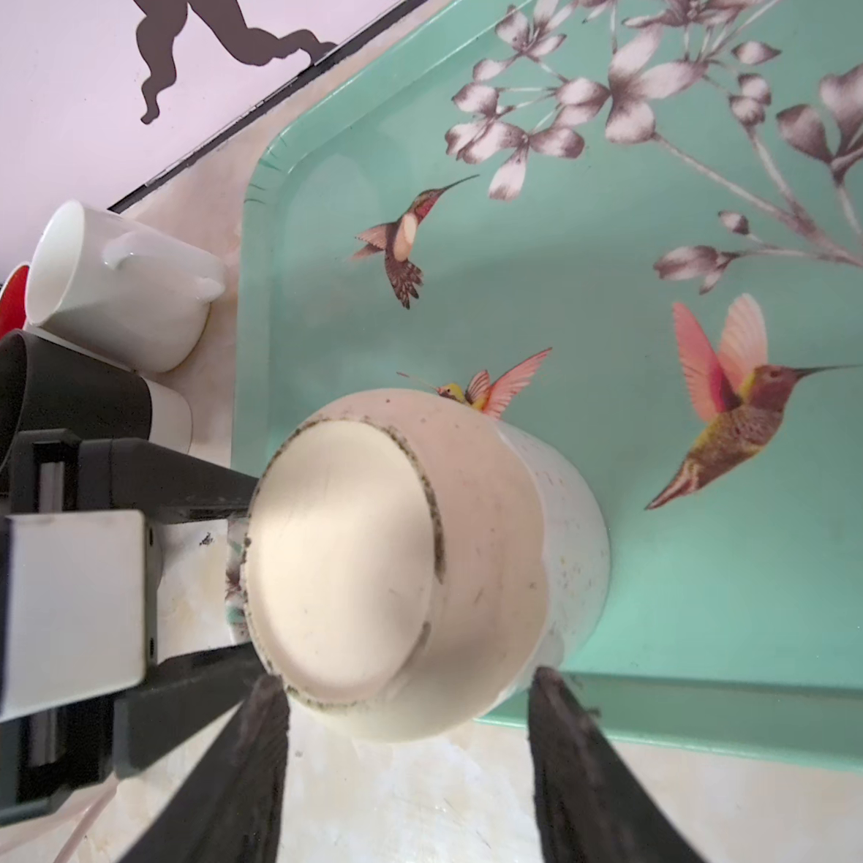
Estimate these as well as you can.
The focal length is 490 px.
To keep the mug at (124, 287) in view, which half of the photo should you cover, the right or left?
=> right
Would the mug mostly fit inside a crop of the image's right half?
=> no
